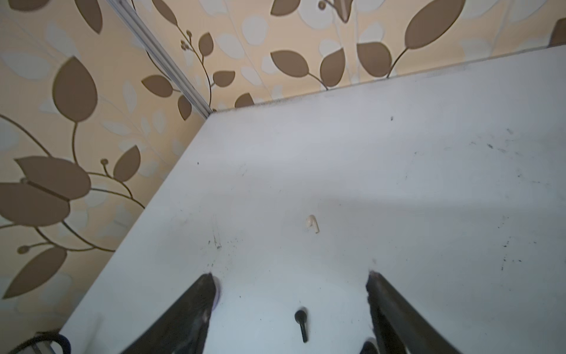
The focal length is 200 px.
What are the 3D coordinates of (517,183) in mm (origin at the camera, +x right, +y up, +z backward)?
(302, -15, -263)

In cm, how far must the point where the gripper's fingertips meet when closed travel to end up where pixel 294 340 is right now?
23.0

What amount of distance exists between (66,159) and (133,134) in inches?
6.41

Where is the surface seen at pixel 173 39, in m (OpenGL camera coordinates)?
(-0.370, 0.391, -0.627)

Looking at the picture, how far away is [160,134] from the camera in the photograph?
2.264ft

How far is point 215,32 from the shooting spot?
0.566 m

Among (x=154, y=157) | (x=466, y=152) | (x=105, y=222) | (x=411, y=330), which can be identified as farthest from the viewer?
(x=154, y=157)

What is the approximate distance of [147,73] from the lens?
653 mm

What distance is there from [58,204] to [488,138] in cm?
90.4

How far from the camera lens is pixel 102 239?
1.828ft

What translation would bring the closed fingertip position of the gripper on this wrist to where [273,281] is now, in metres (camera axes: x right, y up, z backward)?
(-0.025, -0.113, -0.222)

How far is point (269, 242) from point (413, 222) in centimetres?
23.2

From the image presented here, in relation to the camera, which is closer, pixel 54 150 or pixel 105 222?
pixel 54 150

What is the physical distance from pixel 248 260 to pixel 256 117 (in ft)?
1.363

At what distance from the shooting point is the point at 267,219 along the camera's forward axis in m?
0.389

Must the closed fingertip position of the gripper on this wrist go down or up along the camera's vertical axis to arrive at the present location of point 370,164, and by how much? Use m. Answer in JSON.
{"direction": "up", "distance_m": 0.063}

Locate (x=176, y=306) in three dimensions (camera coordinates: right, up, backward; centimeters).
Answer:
(-4.0, -4.5, -7.0)

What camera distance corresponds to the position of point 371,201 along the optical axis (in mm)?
328

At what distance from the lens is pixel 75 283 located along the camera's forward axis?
20.16 inches

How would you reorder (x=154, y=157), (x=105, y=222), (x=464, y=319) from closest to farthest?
(x=464, y=319), (x=105, y=222), (x=154, y=157)

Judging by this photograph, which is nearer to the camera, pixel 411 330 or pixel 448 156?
pixel 411 330

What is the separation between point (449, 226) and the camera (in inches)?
10.48

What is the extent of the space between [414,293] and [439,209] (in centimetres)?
11.4

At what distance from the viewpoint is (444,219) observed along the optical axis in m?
0.273

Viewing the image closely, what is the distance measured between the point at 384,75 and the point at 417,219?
38.1 centimetres

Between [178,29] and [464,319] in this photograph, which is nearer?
[464,319]

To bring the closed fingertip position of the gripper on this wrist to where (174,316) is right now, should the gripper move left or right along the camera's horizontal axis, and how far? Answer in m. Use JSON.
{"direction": "left", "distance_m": 0.038}
